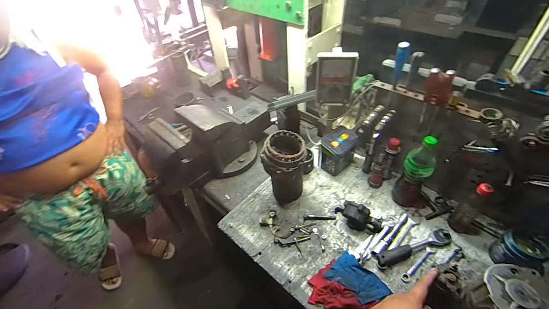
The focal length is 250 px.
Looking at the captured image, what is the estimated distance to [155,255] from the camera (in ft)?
5.614

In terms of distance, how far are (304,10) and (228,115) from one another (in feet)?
1.803

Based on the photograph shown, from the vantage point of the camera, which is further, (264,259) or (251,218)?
(251,218)

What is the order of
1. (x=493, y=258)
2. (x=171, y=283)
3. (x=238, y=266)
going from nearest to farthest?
(x=493, y=258) < (x=238, y=266) < (x=171, y=283)

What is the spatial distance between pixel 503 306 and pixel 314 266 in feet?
1.490

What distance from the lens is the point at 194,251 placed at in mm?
1710

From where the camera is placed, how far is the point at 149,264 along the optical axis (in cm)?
169.1

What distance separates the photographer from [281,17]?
1168mm

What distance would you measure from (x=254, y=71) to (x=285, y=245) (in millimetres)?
1599

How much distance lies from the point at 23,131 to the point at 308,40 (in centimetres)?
115.1

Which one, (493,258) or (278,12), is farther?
(278,12)

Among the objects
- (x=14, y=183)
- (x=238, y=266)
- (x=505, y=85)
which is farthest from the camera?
(x=238, y=266)

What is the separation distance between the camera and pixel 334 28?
4.287 feet

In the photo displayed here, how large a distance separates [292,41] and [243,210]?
2.695 feet

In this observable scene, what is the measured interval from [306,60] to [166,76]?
3.038 feet

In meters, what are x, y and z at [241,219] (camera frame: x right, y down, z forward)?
(-0.112, 0.225, 0.877)

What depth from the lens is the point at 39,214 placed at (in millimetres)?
1004

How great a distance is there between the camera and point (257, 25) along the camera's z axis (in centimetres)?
148.0

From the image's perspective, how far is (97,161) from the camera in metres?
1.110

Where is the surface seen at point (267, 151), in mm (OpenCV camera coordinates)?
(-21, -7, 759)

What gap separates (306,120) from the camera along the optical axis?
4.148ft

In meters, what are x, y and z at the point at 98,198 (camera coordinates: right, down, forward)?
(-0.800, 0.199, 1.154)

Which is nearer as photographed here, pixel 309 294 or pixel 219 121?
pixel 309 294
